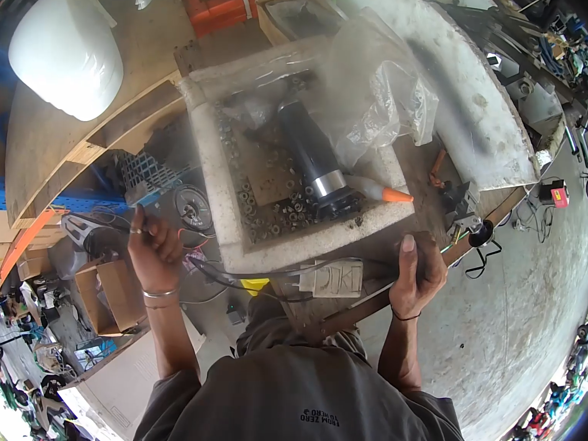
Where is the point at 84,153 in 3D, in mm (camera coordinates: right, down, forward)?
(-525, -170, 401)

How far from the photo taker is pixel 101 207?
1046 mm

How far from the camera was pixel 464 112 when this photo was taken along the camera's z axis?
0.237 m

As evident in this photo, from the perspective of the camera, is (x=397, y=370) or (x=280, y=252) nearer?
(x=280, y=252)

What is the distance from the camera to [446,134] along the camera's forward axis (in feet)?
0.974

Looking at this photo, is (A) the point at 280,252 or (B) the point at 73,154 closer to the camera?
(A) the point at 280,252

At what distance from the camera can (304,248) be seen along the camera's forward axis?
221 mm

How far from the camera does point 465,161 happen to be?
0.938ft

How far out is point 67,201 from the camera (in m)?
0.756

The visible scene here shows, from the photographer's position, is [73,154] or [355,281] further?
[73,154]

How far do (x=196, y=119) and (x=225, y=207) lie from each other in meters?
0.101

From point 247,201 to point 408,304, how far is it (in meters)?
0.237

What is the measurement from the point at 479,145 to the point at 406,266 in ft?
0.661

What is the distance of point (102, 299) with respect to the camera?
3.746ft

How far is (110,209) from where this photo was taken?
1.126m

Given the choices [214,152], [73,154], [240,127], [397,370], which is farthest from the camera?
[73,154]

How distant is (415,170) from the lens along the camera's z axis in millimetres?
318

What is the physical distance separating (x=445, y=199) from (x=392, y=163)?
0.454ft

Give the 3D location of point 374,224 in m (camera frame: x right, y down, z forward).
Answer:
(0.080, 0.004, 0.226)

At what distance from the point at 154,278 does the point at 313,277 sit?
8.66 inches

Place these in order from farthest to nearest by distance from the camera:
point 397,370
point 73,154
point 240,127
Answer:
1. point 73,154
2. point 397,370
3. point 240,127

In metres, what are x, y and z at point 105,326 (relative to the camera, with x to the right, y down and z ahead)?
(-1.336, 0.776, 1.161)

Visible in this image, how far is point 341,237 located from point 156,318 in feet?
0.976
